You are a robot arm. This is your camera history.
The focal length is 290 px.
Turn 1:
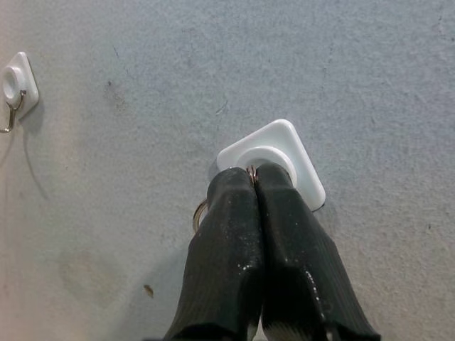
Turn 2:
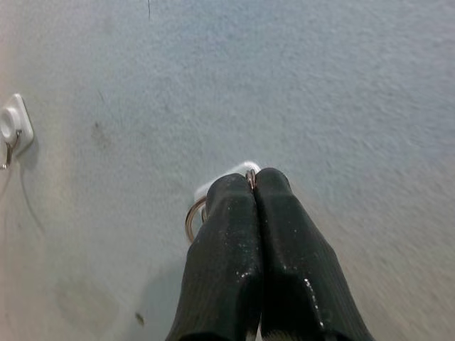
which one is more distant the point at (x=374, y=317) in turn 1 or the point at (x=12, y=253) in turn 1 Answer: point at (x=12, y=253) in turn 1
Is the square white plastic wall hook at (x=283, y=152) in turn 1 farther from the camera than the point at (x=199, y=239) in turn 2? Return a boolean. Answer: true
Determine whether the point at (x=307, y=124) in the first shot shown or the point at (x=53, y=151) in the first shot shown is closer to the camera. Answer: point at (x=307, y=124) in the first shot shown
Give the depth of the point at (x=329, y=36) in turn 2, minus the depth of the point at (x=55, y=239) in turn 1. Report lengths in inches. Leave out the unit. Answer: -4.9
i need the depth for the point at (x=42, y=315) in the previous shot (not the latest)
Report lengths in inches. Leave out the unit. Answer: 10.3
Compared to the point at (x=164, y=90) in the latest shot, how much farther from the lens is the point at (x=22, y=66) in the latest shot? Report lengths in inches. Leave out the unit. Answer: 2.9
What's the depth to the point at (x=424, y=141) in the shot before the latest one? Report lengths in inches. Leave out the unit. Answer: 3.9
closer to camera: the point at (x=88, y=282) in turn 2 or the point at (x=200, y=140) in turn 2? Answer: point at (x=200, y=140) in turn 2
